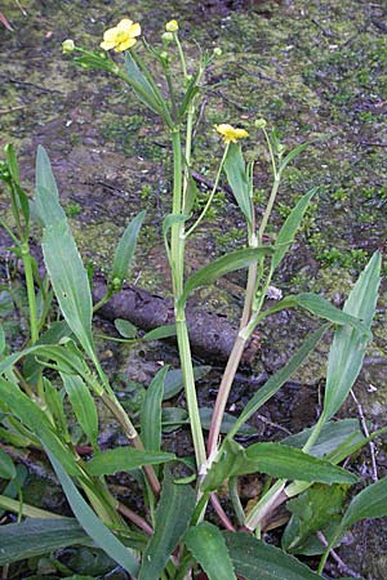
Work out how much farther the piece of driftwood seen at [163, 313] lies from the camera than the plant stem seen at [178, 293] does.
approximately 12.4cm
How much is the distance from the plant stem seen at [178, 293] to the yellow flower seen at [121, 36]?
approximately 14.7cm
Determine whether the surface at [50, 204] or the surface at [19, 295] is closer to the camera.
the surface at [50, 204]
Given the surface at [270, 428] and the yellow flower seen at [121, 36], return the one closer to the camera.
the yellow flower seen at [121, 36]
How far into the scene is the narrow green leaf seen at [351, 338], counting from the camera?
approximately 60.0cm
